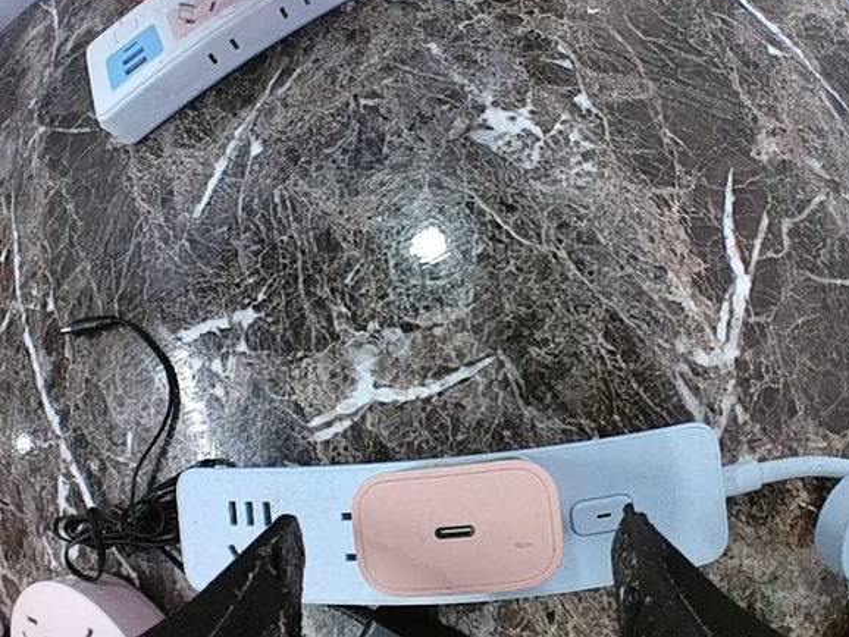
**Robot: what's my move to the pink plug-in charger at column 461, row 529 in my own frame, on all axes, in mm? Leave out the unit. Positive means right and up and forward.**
1, 3, 2

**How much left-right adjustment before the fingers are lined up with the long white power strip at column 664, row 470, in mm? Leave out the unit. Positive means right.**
59

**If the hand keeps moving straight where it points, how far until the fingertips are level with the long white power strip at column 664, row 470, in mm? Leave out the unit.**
32

